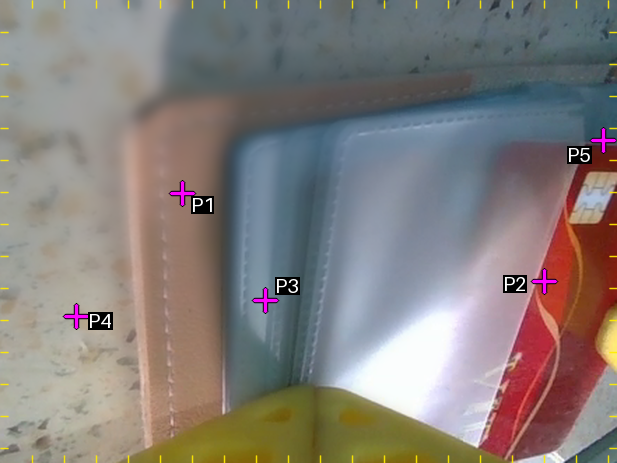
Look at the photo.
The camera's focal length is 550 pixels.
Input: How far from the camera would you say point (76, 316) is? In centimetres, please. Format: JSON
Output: {"answer_cm": 7.2}
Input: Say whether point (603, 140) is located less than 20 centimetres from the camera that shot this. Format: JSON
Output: {"answer": true}
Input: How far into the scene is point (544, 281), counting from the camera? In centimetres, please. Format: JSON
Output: {"answer_cm": 11.2}
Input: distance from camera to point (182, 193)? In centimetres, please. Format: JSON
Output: {"answer_cm": 7.0}
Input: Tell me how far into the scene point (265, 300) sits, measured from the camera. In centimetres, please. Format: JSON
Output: {"answer_cm": 8.2}
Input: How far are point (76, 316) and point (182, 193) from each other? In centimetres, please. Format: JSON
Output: {"answer_cm": 2.2}
